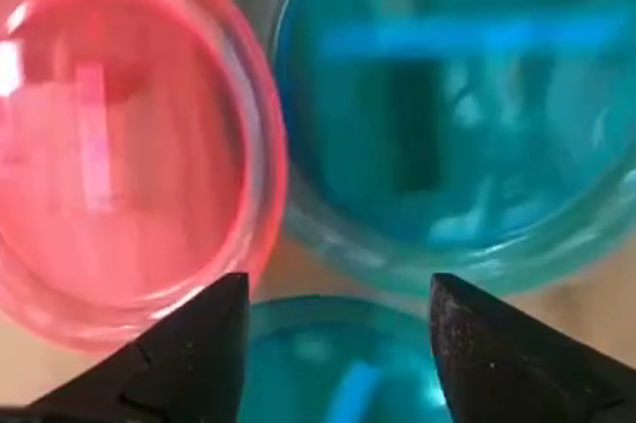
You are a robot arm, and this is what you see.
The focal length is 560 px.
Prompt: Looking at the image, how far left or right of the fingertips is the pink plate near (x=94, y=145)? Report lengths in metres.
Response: Left: 0.090 metres

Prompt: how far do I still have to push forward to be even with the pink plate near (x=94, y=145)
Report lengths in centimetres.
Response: 11.9 centimetres

